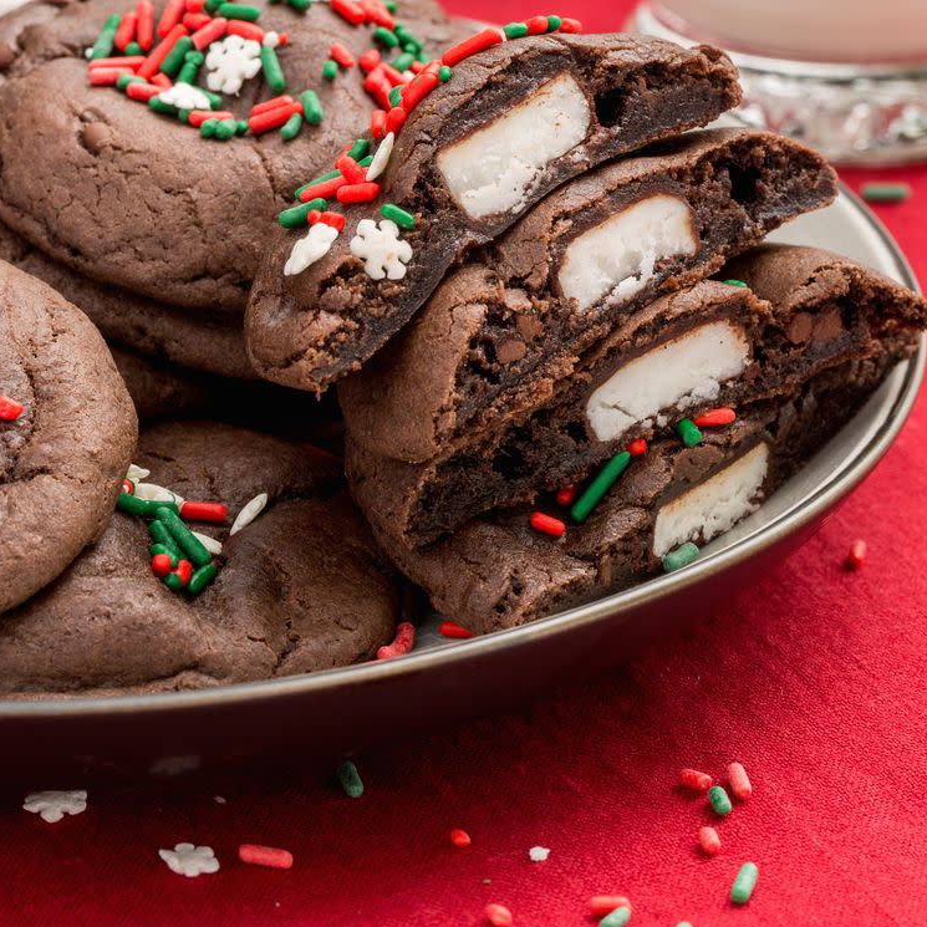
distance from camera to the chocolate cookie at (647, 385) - 15.6 inches
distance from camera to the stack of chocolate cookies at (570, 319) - 15.1 inches
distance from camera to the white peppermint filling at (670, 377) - 15.7 inches
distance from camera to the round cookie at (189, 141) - 16.4 inches
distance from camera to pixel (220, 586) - 15.3 inches
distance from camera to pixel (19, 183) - 16.5 inches
